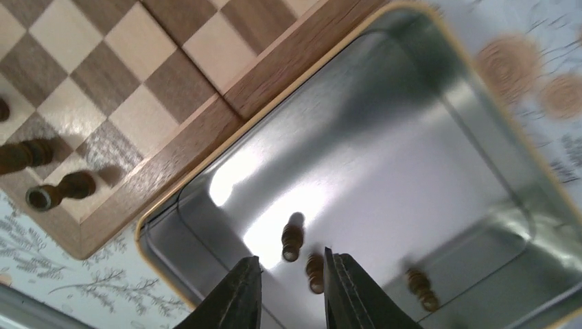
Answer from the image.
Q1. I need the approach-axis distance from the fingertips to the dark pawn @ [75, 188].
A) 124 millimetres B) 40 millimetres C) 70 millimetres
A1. C

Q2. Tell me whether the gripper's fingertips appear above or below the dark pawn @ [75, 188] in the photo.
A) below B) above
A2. A

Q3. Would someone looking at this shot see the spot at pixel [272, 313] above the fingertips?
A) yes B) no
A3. B

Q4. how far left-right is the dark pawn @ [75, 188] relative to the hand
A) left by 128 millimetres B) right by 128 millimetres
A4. A

